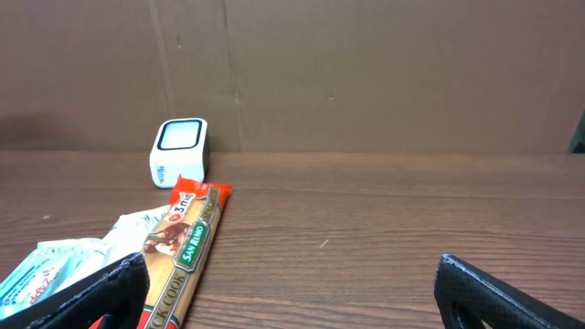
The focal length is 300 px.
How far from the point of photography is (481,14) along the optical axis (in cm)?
50.9

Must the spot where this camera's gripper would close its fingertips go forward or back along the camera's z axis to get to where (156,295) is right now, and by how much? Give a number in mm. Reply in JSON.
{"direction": "forward", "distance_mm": 173}

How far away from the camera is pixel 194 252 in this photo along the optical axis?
1.067 feet

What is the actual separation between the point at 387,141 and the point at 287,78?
0.812ft

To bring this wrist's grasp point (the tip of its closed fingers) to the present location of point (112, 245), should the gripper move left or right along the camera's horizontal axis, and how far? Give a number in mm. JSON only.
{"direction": "left", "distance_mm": 192}

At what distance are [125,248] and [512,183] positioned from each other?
23.50 inches

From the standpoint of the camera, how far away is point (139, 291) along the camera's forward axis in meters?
0.091

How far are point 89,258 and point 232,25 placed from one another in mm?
450

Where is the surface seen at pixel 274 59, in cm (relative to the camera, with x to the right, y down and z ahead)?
(-3.0, -20.1, 57.6)

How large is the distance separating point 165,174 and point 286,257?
0.271 meters

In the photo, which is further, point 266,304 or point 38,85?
point 38,85

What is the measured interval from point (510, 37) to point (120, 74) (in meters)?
0.754

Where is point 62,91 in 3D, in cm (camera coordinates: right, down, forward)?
(-50.1, -15.8, 64.7)

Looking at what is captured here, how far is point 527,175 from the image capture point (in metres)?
0.526

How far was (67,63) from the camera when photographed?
617 millimetres

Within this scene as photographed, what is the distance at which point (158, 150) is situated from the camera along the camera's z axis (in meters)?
0.513

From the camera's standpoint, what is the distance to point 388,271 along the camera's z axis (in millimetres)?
337

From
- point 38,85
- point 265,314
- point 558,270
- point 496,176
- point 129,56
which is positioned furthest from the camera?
point 38,85

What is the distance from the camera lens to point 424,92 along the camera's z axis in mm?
578

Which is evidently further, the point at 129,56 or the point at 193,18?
the point at 129,56

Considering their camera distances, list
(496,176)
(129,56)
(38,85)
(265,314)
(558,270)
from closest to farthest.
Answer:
(265,314)
(558,270)
(496,176)
(129,56)
(38,85)

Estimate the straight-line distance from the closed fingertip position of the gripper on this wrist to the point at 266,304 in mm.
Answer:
236

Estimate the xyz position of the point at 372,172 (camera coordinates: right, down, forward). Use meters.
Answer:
(0.155, 0.017, 0.557)

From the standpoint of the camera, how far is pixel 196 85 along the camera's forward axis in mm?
613

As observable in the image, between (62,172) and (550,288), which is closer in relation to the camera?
(550,288)

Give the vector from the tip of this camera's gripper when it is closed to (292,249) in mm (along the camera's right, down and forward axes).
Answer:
(3, 74, 279)

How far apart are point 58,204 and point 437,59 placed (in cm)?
71.2
